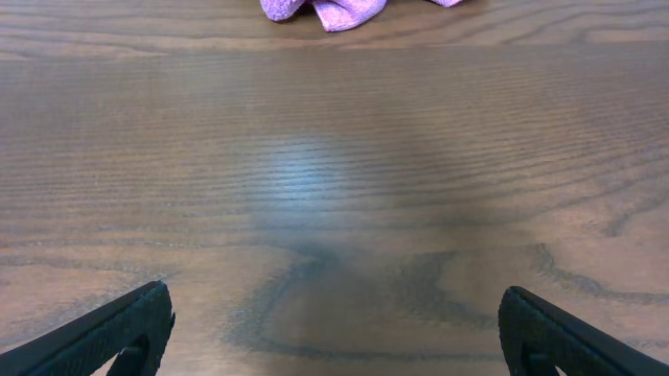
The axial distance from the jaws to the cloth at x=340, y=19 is 0.245 m.
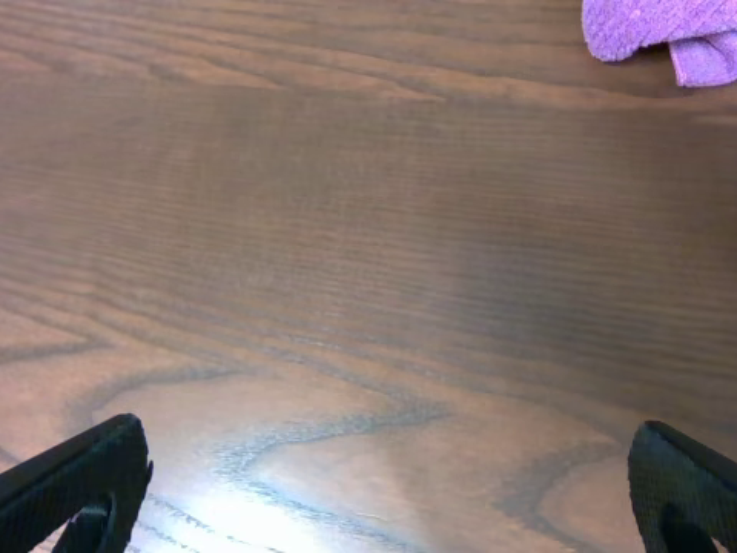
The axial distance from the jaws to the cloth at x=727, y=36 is 0.220 m.
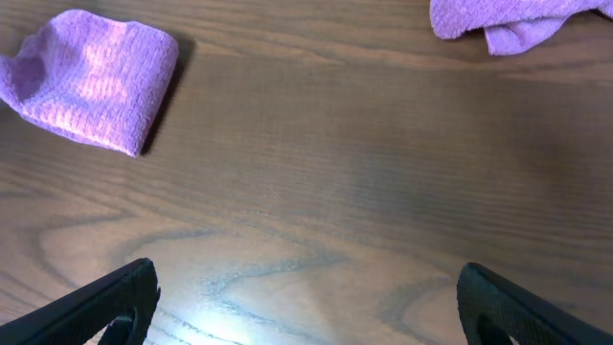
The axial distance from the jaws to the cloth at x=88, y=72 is 0.239 m.
